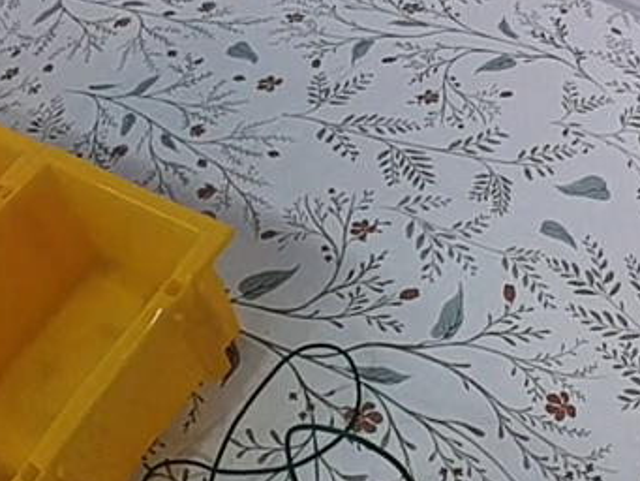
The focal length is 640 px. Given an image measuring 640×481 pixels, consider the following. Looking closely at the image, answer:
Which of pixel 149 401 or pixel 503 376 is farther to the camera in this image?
pixel 503 376

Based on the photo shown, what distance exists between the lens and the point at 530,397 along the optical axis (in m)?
0.276

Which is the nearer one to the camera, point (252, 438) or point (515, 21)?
point (252, 438)

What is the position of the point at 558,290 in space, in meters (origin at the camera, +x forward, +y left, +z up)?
(0.307, -0.120, -0.024)

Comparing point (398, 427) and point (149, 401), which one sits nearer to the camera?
point (149, 401)

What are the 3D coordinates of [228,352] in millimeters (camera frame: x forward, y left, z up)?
(305, 44, -54)

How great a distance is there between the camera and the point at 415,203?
1.145 ft

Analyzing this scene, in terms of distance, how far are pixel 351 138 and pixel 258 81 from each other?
8.9 centimetres

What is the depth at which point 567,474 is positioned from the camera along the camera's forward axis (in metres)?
0.252

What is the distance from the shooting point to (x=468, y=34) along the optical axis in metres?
0.440

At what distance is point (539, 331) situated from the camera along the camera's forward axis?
0.968ft

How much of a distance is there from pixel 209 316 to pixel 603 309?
0.191m

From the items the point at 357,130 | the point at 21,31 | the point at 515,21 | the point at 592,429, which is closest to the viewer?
the point at 592,429

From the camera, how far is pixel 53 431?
20.5cm

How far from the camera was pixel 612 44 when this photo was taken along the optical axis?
42.1 centimetres

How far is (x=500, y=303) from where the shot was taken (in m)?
0.307

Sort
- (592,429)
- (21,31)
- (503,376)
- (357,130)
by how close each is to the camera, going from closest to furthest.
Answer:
(592,429) < (503,376) < (357,130) < (21,31)

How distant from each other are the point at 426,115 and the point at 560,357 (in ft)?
0.576

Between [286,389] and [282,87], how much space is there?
0.713 feet

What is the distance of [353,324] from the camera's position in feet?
1.014

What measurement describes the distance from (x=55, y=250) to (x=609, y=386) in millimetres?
282

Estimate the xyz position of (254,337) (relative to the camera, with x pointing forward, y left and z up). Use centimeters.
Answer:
(31.0, 3.2, -4.7)

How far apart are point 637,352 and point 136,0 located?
1.566 feet
